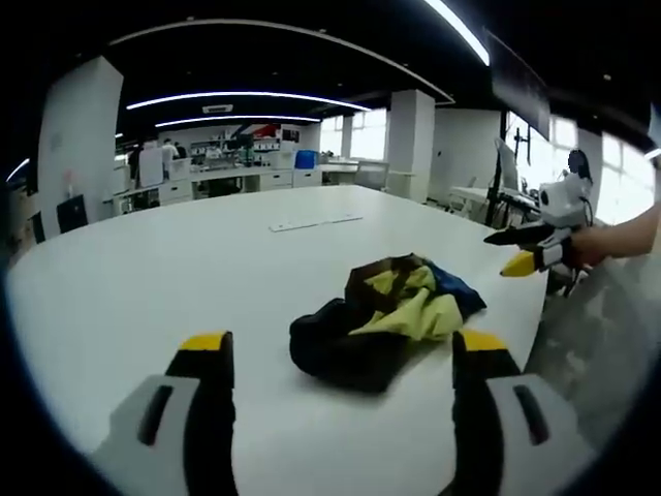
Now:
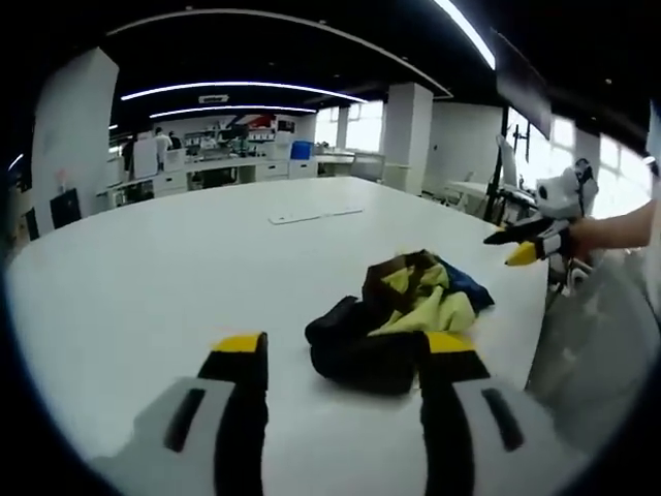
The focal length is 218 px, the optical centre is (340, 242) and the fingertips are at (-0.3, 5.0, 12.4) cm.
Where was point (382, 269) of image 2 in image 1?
[366, 271]
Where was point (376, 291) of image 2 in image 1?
[358, 292]
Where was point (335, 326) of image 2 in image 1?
[316, 324]
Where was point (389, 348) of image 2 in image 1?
[370, 347]
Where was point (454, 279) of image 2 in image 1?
[441, 281]
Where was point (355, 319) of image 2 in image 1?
[336, 318]
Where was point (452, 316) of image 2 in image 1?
[437, 318]
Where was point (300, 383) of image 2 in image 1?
[281, 380]
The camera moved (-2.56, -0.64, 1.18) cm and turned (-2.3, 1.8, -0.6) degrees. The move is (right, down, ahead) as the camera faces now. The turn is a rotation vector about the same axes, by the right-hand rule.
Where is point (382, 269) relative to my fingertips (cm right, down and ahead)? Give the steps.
In image 1: (366, 271)
Lens distortion: small
Without the rotation = (366, 271) rotated by (2.3, -1.8, 0.6) degrees = (359, 262)
Parallax in x = 359 - 382 = -23 px
Pixels from centre = 359 - 340 = 19 px
Depth = (focal length * move right - pixels from centre * move ahead) / parallax = (218 * (-2.56) - 19 * 1.18) / (-23) = (-558.08 - 22.42) / (-23) = -580.5 / (-23) = 25.2 cm
Right of the camera = (x - centre x) * depth / focal length = (382 - 340) * 25.2 / 218 = 4.9 cm
Down from the camera = (y - centre y) * depth / focal length = (269 - 242) * 25.2 / 218 = 3.1 cm
From the fingertips = (right, down, depth) - fingertips = (4.9, 3.1, 25.2) - (-0.3, 5.0, 12.4) = (5.2, -1.9, 12.8) cm
Between the fingers? no
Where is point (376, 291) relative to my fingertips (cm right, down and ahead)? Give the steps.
In image 1: (358, 292)
Lens distortion: small
Without the rotation = (358, 292) rotated by (2.3, -1.8, 0.6) degrees = (351, 283)
Parallax in x = 351 - 376 = -25 px
Pixels from centre = 351 - 340 = 11 px
Depth = (focal length * move right - pixels from centre * move ahead) / parallax = (218 * (-2.56) - 11 * 1.18) / (-25) = (-558.08 - 12.98) / (-25) = -571.06 / (-25) = 22.8 cm
Right of the camera: about 3.9 cm
Down from the camera: about 5.3 cm
From the fingertips = (right, down, depth) - fingertips = (3.9, 5.3, 22.8) - (-0.3, 5.0, 12.4) = (4.2, 0.3, 10.4) cm
Between the fingers? no
